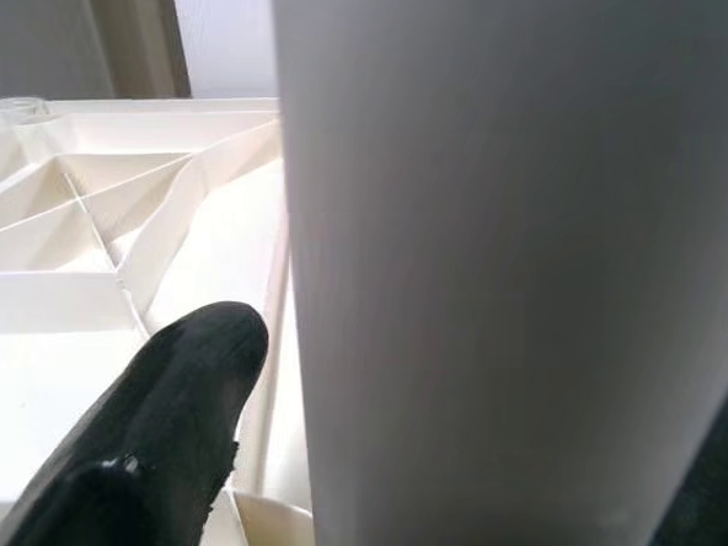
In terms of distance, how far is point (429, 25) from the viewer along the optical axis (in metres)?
0.041

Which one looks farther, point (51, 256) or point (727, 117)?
point (51, 256)

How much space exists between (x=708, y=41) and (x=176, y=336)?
0.235 ft

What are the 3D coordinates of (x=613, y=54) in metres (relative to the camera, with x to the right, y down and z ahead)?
(0.019, -0.017, 0.038)

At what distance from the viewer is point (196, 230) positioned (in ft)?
0.965

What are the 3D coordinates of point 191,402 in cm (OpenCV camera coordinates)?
(-2.3, 1.7, 6.7)

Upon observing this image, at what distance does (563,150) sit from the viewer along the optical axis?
0.041m

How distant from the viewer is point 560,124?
41 mm

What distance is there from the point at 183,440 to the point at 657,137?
2.43 inches

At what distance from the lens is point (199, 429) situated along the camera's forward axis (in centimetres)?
6.7

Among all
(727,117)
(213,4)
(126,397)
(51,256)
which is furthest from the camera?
(213,4)

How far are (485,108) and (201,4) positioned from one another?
0.562 m

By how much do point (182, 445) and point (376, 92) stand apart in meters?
0.049

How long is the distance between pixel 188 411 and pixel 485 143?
50mm

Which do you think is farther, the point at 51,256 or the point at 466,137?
the point at 51,256

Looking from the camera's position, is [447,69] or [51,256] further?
[51,256]

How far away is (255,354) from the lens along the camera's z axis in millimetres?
90

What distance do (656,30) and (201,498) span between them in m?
0.073

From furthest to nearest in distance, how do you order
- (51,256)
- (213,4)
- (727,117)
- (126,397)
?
(213,4)
(51,256)
(126,397)
(727,117)

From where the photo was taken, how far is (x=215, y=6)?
506mm

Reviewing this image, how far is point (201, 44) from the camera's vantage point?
1.725 feet

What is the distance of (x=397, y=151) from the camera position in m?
0.047

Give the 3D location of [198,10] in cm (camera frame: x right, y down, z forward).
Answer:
(-17.1, -27.2, 50.8)
